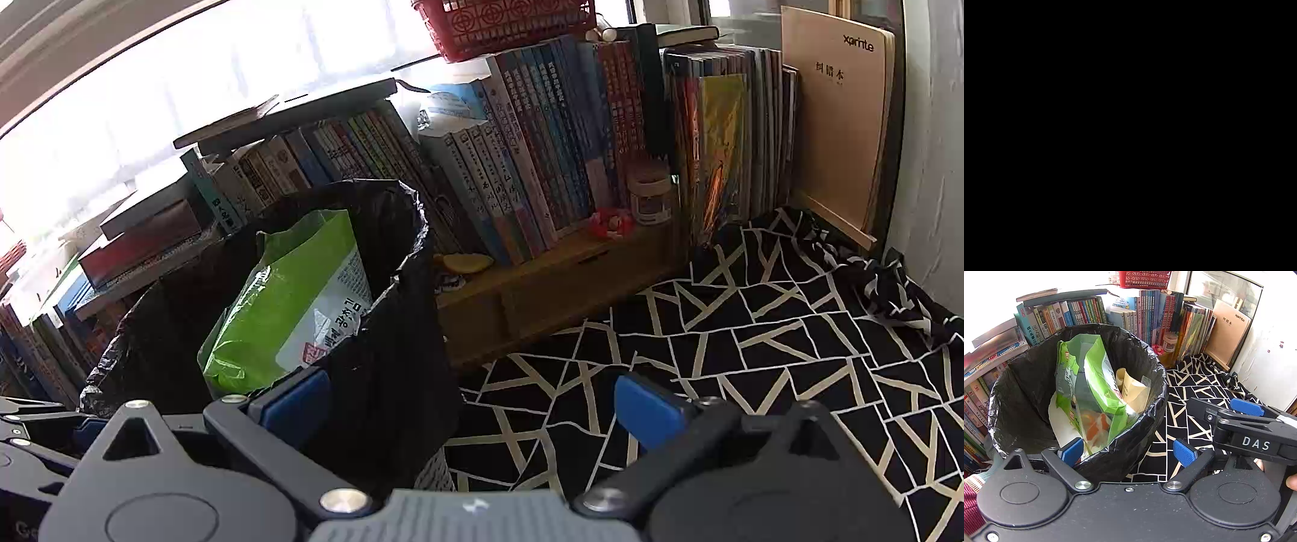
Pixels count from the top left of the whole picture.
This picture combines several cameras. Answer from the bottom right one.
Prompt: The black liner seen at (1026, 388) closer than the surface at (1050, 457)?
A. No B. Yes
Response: A

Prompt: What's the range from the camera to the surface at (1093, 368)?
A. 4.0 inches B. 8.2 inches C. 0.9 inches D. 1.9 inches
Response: B

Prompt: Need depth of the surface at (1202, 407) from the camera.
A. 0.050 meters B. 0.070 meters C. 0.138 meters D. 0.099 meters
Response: C

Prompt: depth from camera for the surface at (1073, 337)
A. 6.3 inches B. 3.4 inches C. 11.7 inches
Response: C

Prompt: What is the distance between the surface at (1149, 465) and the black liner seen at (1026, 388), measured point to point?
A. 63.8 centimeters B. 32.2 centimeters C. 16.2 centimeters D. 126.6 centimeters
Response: B

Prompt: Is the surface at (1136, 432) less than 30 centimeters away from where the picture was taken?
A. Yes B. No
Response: A

